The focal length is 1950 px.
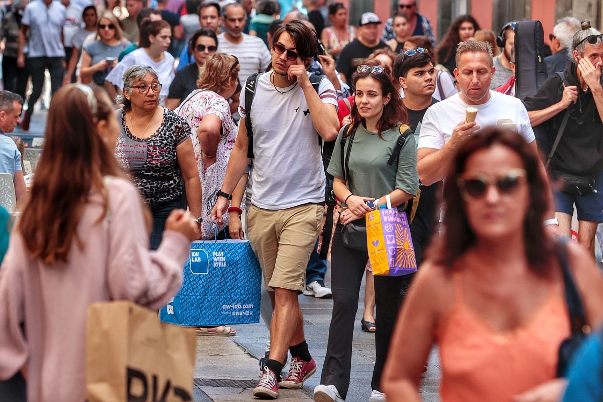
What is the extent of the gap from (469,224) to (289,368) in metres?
7.47

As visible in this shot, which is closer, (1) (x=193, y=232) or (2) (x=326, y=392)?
(1) (x=193, y=232)

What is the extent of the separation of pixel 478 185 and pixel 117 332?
120 centimetres

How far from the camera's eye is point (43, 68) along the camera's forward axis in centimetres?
3109

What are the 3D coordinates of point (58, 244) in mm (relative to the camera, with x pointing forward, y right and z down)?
(5840, -730, 131)

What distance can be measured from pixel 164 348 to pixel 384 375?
0.74 metres

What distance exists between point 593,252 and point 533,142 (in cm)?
436

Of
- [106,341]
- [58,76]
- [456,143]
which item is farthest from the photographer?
[58,76]

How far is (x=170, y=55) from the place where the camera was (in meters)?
21.9

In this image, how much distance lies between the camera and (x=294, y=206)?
11555 millimetres

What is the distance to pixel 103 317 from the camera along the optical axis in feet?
18.5

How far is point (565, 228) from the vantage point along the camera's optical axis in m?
13.6

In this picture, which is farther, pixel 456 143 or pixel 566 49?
pixel 566 49

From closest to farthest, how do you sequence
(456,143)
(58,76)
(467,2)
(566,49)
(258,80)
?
1. (456,143)
2. (258,80)
3. (566,49)
4. (58,76)
5. (467,2)

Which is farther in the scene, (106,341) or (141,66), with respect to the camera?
(141,66)

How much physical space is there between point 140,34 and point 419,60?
350 inches

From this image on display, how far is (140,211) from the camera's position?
6094mm

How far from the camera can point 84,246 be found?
5895 millimetres

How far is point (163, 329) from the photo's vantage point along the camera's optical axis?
19.2ft

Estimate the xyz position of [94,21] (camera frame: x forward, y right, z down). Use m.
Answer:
(28.80, -3.06, -2.66)

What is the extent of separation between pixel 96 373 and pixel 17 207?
2.14 metres

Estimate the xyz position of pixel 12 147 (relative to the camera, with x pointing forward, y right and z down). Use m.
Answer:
(13.30, -1.98, -0.37)

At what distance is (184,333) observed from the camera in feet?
19.6
